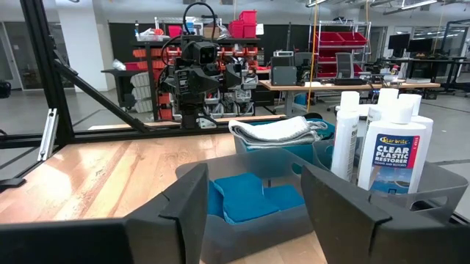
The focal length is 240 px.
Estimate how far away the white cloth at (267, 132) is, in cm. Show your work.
True size: about 17.7 cm
Edges: (233, 135), (315, 130)
Apparent size = sqrt((315 - 233)^2 + (135 - 130)^2) = 82 px
Depth = focal length * true size / apparent size = 240 * 17.7 / 82 = 51.8 cm
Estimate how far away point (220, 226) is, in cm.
26.9
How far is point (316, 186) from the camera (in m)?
0.09
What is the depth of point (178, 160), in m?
0.58
